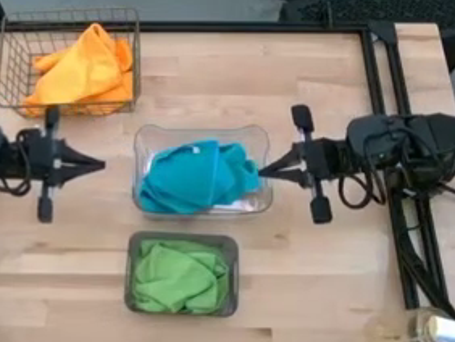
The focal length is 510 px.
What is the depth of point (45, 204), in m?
0.77
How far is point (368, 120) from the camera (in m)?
0.71
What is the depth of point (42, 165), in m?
0.74
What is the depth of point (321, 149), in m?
0.74
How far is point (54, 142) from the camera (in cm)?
82.2
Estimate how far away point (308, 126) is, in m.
0.81
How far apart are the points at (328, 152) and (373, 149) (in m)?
0.07
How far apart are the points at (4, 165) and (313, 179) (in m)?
0.47
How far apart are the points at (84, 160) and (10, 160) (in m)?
0.11
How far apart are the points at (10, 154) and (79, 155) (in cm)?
10.5
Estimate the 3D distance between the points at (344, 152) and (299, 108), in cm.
9.6
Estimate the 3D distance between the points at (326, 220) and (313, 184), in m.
0.06
